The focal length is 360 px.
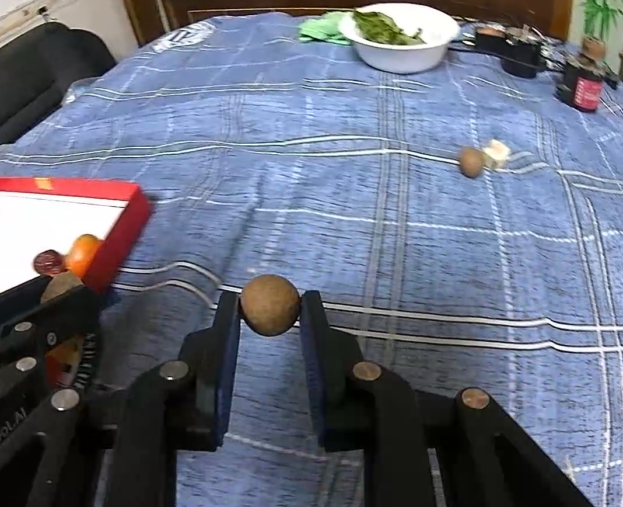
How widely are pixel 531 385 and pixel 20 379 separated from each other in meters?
0.209

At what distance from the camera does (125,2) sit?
3.221 ft

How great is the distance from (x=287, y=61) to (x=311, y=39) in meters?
0.089

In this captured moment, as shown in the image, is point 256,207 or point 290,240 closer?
point 290,240

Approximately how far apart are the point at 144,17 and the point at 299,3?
0.790m

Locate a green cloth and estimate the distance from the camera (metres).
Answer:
(321, 27), 0.457 metres

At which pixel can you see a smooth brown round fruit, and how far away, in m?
[271, 305], 0.111 m

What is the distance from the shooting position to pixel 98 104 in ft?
1.331

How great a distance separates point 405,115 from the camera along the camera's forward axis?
0.292 meters

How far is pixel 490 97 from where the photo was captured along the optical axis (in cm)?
30.7

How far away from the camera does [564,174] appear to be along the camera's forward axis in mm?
242

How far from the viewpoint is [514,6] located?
1.677 ft

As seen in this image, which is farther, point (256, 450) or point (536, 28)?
point (536, 28)

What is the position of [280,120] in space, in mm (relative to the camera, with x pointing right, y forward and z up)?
(-26, 303, 117)

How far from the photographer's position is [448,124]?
286mm

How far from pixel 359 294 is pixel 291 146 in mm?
146

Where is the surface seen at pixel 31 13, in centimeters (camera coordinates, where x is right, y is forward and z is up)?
(-103.3, 80.3, 88.3)

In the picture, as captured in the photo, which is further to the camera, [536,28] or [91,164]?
[536,28]

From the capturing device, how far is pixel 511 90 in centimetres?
32.6

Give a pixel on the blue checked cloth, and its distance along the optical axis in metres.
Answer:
[388, 208], 0.239 metres

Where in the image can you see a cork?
[592, 48]
